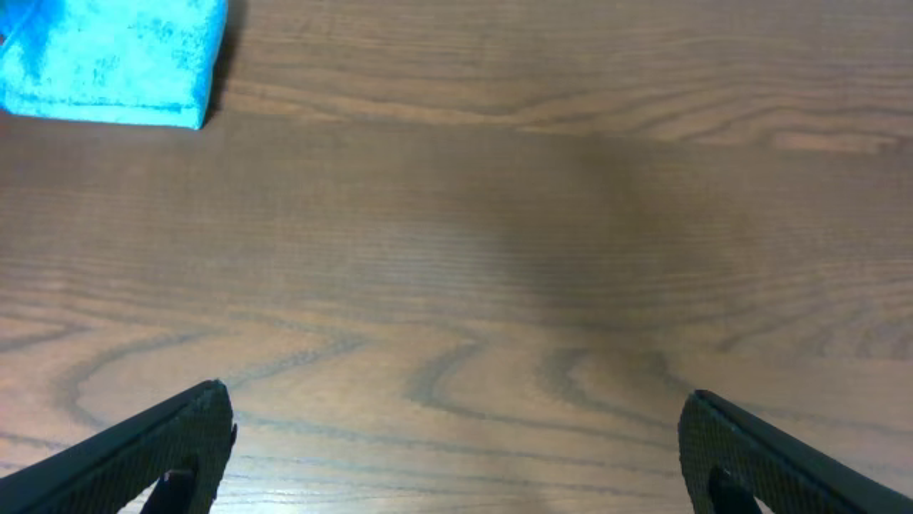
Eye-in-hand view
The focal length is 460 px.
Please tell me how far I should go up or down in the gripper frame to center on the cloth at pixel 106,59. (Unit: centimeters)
up: 6.2 cm
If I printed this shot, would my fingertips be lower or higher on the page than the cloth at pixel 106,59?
lower
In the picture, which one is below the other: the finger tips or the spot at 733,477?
the spot at 733,477
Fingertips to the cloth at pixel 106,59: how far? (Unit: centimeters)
40.6 cm
